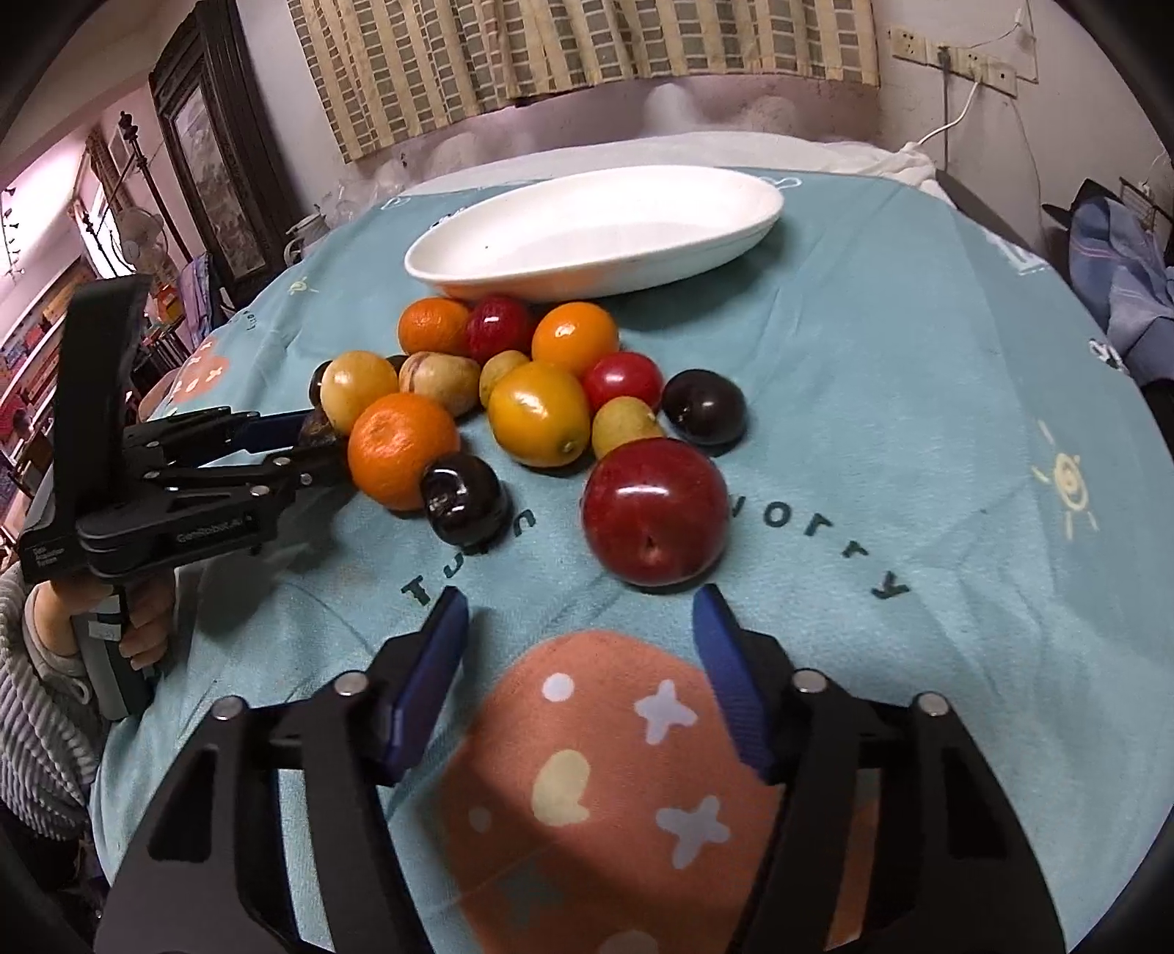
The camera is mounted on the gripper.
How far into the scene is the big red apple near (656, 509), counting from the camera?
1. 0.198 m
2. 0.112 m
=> 2. 0.112 m
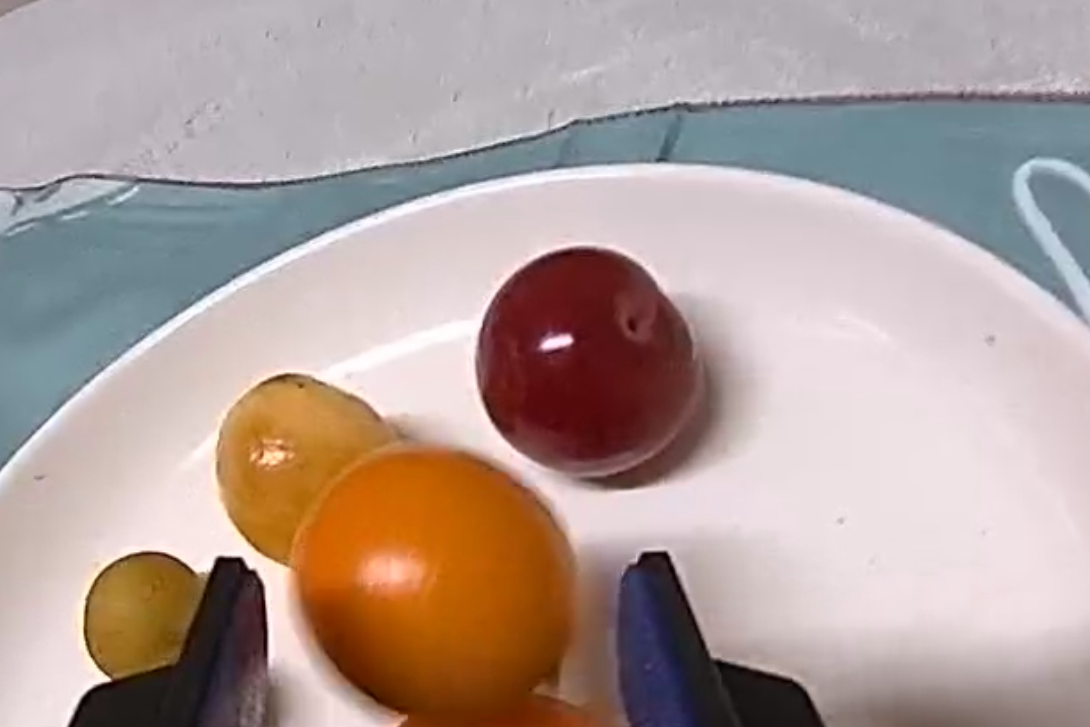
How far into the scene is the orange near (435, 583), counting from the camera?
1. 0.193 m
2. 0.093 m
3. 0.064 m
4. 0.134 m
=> 4. 0.134 m
